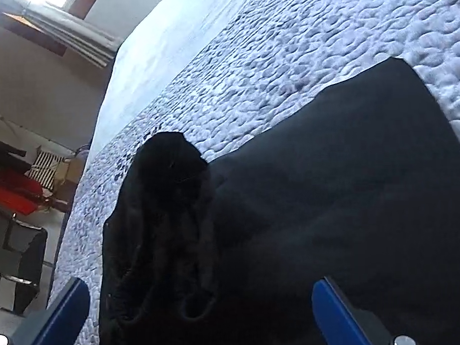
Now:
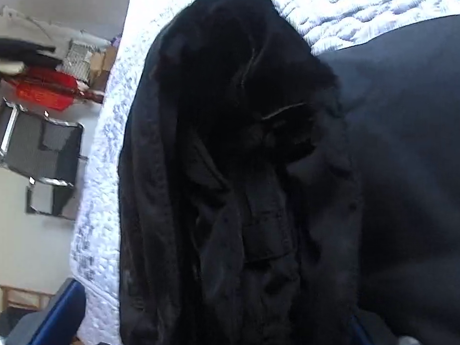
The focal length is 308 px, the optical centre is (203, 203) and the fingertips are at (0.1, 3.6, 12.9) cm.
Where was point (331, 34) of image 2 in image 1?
[236, 146]
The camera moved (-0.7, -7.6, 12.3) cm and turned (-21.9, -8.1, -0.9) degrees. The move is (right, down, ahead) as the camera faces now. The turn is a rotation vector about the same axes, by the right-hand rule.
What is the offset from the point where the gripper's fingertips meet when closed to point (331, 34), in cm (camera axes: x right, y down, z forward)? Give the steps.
In image 1: (236, 146)
Lens distortion: too large to triangulate
Depth by eye ~ 21.0 cm
Right of the camera ~ 10.6 cm
Down from the camera ~ -13.9 cm
From the fingertips = (right, down, depth) - fingertips = (10.6, -13.9, 21.0) - (0.1, 3.6, 12.9) = (10.5, -17.5, 8.1) cm
Would the fingertips close on that exact spot? no
